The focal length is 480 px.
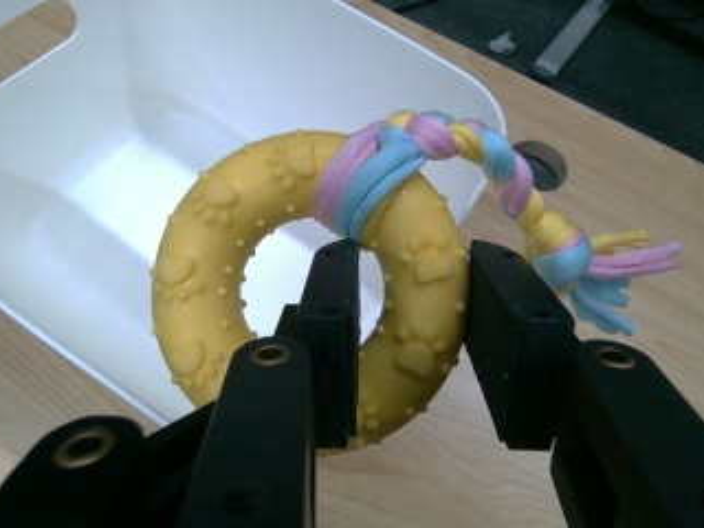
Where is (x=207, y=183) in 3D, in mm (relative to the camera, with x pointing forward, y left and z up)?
(99, 29, 16)

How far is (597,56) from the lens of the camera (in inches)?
52.94

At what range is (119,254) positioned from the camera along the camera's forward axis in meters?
0.317

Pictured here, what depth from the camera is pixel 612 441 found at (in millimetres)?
56

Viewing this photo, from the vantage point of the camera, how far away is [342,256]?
95 mm

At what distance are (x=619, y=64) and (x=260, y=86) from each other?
4.584ft

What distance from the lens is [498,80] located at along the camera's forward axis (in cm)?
41.1

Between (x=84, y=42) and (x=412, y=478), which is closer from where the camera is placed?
(x=412, y=478)

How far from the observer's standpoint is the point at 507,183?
4.02 inches

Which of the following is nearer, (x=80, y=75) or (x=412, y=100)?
(x=412, y=100)

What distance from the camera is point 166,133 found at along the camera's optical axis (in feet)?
1.164

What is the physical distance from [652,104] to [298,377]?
1.539 m

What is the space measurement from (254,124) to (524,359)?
311 mm

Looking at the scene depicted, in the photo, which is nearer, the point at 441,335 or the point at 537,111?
the point at 441,335

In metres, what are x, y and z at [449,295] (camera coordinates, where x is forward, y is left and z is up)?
(0.094, -0.019, -0.006)

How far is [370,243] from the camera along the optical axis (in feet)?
0.327

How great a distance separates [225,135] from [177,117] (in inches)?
1.49
